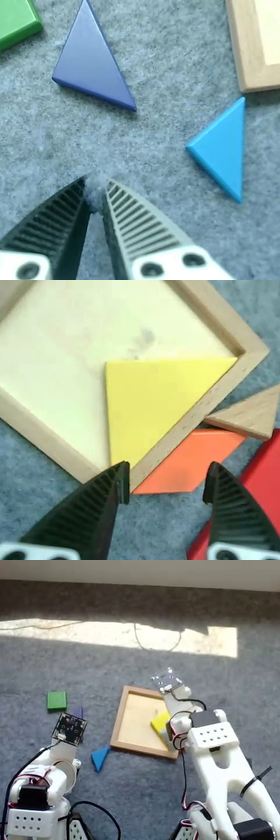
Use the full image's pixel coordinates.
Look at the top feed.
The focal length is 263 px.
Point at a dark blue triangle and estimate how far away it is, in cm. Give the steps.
Position in the image: (91, 64)
Edges: (53, 80), (112, 53)
Size in pixels = sqrt((112 - 53)**2 + (80 - 53)**2) = 65 px
Real size ~ 3.2 cm
Distance = focal length * real size / size in pixels = 263 * 3.2 / 65 = 12.9 cm
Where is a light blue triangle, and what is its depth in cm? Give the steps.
Position in the image: (223, 149)
Edges: (186, 148), (243, 149)
Size in pixels = sqrt((243 - 186)**2 + (149 - 148)**2) = 57 px
Real size ~ 2.4 cm
Distance = focal length * real size / size in pixels = 263 * 2.4 / 57 = 11.1 cm
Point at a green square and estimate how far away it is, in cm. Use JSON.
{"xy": [3, 24], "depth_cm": 14.2}
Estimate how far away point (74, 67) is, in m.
0.13
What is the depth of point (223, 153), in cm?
11.7
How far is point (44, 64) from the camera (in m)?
0.14
